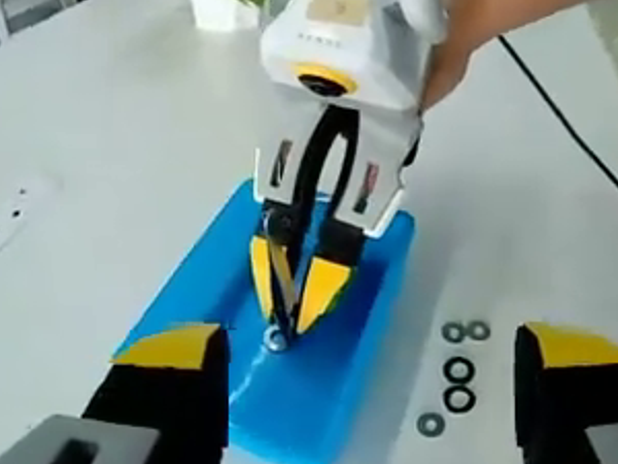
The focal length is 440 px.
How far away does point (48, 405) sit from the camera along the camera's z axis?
0.24 m

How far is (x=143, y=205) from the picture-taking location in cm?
37.0

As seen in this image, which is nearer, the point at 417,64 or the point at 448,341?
the point at 417,64

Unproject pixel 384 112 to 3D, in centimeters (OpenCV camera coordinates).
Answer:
(3.8, -6.0, 21.2)

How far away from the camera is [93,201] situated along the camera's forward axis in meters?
0.38

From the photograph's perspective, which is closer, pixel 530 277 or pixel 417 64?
pixel 417 64

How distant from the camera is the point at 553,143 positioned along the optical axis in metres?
0.38

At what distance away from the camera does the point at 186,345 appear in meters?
0.11

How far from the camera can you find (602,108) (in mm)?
420

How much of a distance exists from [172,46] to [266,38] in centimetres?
53.2

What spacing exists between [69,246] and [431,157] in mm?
337

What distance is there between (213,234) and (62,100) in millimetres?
421

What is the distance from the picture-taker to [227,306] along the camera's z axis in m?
0.29

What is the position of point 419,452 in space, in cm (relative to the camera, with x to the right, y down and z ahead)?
(5.5, 12.5, 21.4)

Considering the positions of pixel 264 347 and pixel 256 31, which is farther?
pixel 256 31

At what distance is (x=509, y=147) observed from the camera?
386 millimetres

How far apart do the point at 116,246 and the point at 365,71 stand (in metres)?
0.27

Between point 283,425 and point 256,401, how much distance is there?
2.2cm

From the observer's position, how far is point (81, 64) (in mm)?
606

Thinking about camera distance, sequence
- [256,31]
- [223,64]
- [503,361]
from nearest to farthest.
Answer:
1. [503,361]
2. [223,64]
3. [256,31]

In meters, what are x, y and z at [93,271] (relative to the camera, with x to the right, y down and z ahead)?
(-0.172, 0.039, 0.319)

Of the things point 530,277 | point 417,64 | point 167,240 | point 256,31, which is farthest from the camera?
point 256,31

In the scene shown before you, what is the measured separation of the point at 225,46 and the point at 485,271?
498mm
